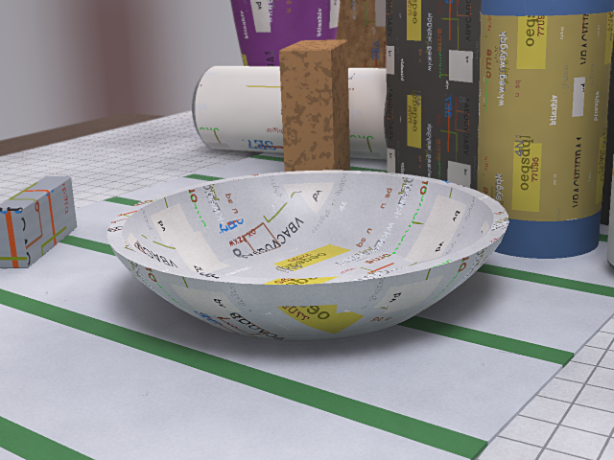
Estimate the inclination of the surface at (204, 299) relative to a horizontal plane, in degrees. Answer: 54 degrees
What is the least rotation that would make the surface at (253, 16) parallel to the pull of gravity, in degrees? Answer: 7 degrees
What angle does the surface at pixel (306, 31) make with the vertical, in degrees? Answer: 9 degrees
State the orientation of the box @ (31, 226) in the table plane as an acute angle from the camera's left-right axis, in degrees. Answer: 85 degrees
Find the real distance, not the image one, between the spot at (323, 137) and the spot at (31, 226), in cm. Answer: 15.1 cm
